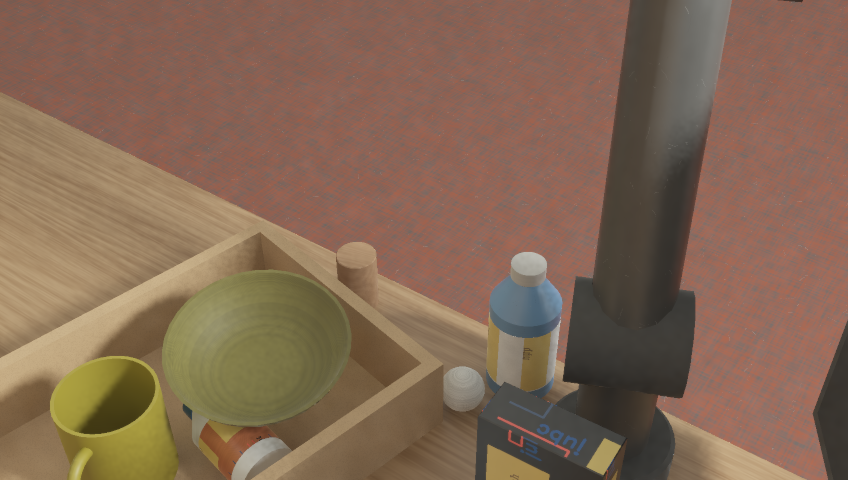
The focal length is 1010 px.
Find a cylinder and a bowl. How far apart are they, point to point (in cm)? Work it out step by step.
Cylinder: at (359, 270), depth ≈ 96.3 cm
Bowl: at (256, 348), depth ≈ 88.1 cm
Gap in the image plane ≈ 10.7 cm
Depth gap = 96.3 − 88.1 = 8.2 cm
Distance = √(gap in the image plane² + depth gap²) = √(10.7² + 8.2²) = 13.5 cm
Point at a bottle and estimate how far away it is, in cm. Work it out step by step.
Position in the image: (524, 328)
Edges: (489, 320), (559, 327)
Size in the image = √((559 − 489)² + (327 − 320)²) = 70 px
True size ≈ 6.1 cm
Depth = focal length × true size / size in the image = 1010 × 6.1 / 70 = 88.0 cm
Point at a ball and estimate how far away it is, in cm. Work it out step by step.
Position in the image: (463, 388)
Edges: (464, 367), (464, 410)
Size in the image = 410 − 367 = 43 px
True size ≈ 3.7 cm
Depth = focal length × true size / size in the image = 1010 × 3.7 / 43 = 86.9 cm
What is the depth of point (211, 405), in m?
0.830
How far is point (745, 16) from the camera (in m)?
3.023
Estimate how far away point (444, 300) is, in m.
2.100
